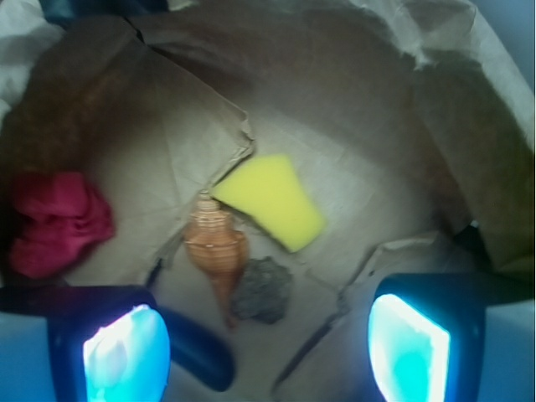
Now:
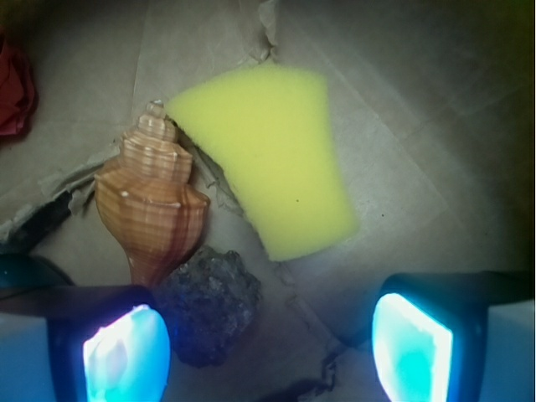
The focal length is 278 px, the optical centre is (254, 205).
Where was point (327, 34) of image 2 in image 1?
[276, 116]
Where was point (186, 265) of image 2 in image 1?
[247, 272]
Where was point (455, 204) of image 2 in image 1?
[378, 187]
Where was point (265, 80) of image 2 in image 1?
[259, 166]
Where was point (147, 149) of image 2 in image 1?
[210, 219]
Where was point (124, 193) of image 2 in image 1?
[209, 245]
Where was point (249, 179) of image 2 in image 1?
[268, 217]
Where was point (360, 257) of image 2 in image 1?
[337, 234]
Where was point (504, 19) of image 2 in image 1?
[370, 86]
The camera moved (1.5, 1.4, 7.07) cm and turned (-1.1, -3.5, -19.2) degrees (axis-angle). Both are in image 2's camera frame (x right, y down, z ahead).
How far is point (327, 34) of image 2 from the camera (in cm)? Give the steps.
In image 1: (276, 116)
Lens distortion: too large to triangulate
Depth by eye ≈ 9.9 cm
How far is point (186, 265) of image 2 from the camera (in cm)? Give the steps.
In image 1: (247, 272)
Lens distortion: small
Corrected for the turn = (247, 272) rotated by (1.1, 3.5, 19.2) degrees = (243, 263)
Parallax in x = 243 - 186 = 57 px
Pixels from centre = 243 - 254 = -11 px
Depth = (focal length * move right - pixels from centre * move ahead) / parallax = (278 * 1.5 - (-11) * 7.07) / 57 = (417 - (-77.77)) / 57 = 494.77 / 57 = 8.7 cm
